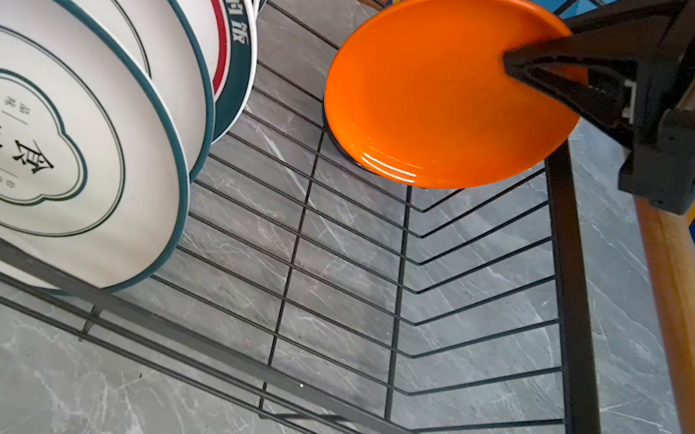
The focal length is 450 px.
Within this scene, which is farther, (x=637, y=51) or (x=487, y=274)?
(x=487, y=274)

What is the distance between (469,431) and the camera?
40.6 centimetres

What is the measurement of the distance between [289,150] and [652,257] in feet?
0.845

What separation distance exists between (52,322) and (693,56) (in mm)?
342

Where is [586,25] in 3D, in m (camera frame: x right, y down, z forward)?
(0.117, -0.091, 0.263)

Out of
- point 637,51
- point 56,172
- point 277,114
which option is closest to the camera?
point 56,172

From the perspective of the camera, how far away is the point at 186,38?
0.591 feet

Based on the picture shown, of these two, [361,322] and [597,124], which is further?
[361,322]

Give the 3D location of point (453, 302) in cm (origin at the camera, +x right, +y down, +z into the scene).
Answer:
(9.2, 7.4, 45.2)

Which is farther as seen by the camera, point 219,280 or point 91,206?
point 219,280

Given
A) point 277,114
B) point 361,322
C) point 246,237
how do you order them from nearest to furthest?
point 246,237, point 361,322, point 277,114

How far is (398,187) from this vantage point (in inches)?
18.54

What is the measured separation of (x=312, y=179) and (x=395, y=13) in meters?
0.151

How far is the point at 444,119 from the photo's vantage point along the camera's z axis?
0.349m

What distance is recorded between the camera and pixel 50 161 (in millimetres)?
190

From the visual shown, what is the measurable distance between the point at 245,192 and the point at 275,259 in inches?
2.24

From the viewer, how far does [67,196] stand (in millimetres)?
201

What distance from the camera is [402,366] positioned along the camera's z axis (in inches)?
15.34

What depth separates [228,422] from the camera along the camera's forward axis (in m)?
0.291

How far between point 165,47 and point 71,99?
45 millimetres

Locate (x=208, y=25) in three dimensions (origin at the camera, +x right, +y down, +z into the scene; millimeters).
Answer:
(-74, -94, 228)

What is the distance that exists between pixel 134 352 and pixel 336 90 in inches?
8.87

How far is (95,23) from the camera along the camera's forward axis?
152mm
